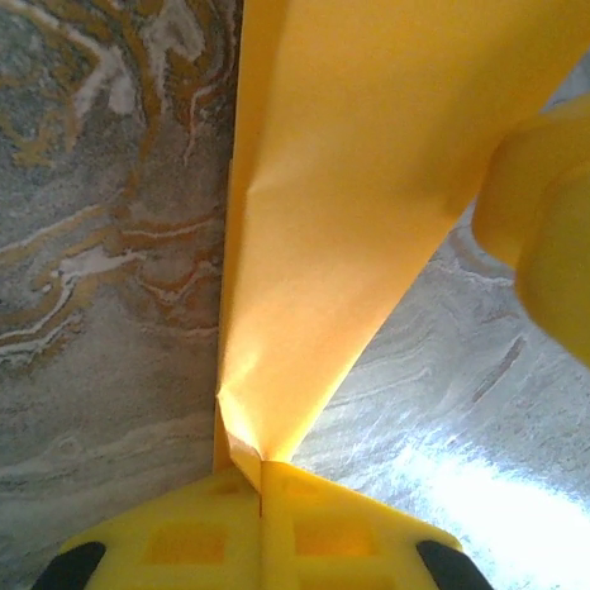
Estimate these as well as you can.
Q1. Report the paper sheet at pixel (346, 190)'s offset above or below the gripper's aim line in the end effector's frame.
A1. 2.2 in up

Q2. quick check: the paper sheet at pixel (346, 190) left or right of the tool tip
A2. right

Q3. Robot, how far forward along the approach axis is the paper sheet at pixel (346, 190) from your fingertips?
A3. 0.3 in

